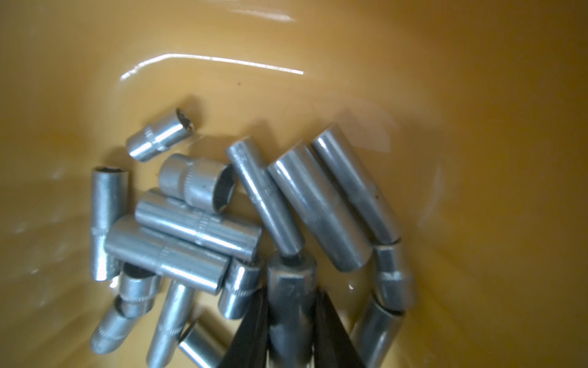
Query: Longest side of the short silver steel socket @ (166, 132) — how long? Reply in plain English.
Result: Somewhere around 2.5 cm.
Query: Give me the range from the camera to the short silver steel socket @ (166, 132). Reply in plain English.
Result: About 7.6 cm.
